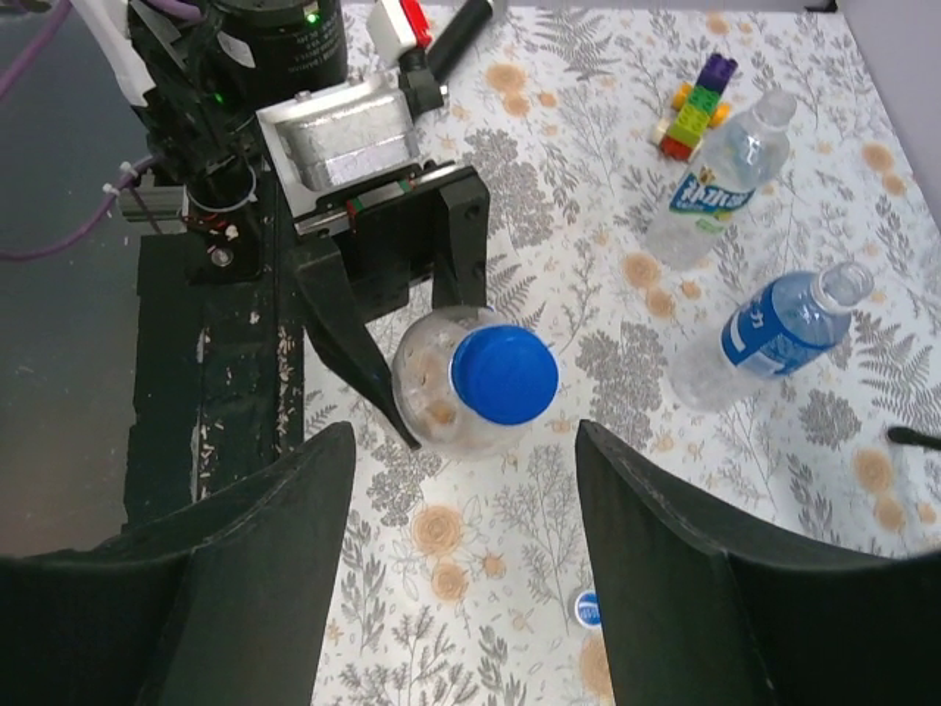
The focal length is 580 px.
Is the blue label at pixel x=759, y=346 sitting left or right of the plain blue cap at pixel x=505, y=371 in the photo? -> right
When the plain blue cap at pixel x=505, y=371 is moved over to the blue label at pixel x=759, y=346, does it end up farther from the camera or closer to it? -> farther
